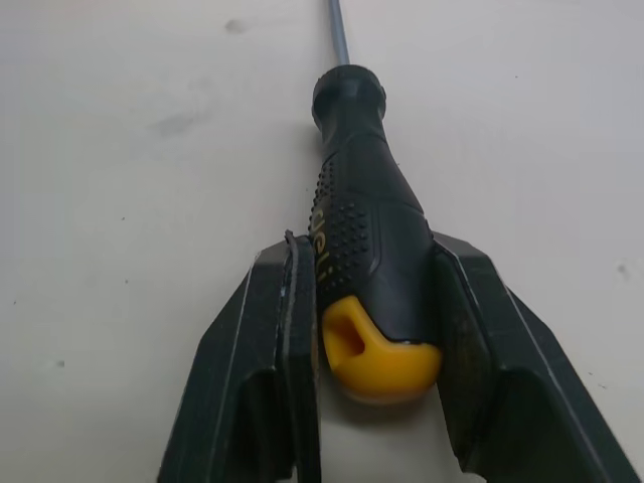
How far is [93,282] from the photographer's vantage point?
10.1 centimetres

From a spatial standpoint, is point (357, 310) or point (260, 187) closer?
point (357, 310)

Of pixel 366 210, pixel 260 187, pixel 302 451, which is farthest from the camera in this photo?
pixel 260 187

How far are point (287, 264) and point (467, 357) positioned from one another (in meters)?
0.035

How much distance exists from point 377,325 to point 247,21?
145 millimetres

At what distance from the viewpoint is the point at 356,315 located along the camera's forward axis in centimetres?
7.3

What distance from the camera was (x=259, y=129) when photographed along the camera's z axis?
0.131 metres

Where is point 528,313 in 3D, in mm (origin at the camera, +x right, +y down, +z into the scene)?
(33, 11, 63)

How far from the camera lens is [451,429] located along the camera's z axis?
0.230 ft

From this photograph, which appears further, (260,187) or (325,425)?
(260,187)

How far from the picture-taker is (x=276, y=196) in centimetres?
11.6

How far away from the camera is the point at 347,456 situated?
8.1 centimetres

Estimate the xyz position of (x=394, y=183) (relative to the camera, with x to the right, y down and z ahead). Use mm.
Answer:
(17, -14, 90)

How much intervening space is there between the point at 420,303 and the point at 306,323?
24 millimetres

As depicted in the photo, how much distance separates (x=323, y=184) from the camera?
9.6 cm

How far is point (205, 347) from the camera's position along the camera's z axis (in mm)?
60

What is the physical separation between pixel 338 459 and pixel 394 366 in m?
0.026

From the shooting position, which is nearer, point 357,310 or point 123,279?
point 357,310

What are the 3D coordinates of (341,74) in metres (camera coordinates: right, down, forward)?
(0.006, -0.050, 0.115)

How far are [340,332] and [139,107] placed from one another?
11.3cm

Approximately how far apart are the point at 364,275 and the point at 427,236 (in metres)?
0.018

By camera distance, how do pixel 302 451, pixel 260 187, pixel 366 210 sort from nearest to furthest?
pixel 302 451, pixel 366 210, pixel 260 187

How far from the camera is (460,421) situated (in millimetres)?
67
